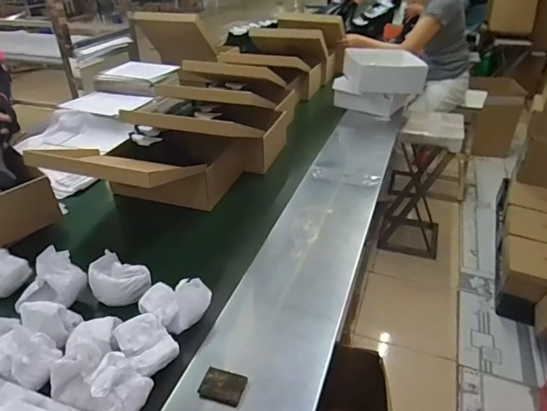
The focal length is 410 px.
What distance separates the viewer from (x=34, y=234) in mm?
1074

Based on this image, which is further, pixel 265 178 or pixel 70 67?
pixel 70 67

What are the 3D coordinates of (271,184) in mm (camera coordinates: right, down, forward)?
(-5, -70, 1330)

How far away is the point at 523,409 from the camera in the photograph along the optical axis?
1.48 m

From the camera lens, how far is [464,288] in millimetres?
2010

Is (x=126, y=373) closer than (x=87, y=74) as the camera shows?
Yes

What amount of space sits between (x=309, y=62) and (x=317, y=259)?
134.8cm

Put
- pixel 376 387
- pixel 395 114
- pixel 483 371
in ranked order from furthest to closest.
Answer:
pixel 395 114 > pixel 483 371 > pixel 376 387

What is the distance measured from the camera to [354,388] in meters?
1.31

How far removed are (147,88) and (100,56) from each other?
34.3 cm

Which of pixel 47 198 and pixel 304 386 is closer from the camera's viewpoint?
pixel 304 386

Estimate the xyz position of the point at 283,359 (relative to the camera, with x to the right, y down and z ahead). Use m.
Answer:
(0.018, 0.274, 0.724)

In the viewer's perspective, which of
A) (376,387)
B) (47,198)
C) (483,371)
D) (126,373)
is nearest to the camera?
(126,373)

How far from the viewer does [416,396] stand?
6.260 feet

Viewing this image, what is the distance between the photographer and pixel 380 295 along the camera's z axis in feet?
7.11

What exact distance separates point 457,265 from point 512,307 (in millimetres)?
378

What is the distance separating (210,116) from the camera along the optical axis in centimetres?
143.2

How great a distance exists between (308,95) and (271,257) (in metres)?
1.27

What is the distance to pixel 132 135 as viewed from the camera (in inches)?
48.86

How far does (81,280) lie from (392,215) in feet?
5.94

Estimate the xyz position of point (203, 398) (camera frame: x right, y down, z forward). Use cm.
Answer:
(-11.5, 31.5, 66.6)

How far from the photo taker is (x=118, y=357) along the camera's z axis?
0.66m

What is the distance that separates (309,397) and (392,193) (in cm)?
176.6
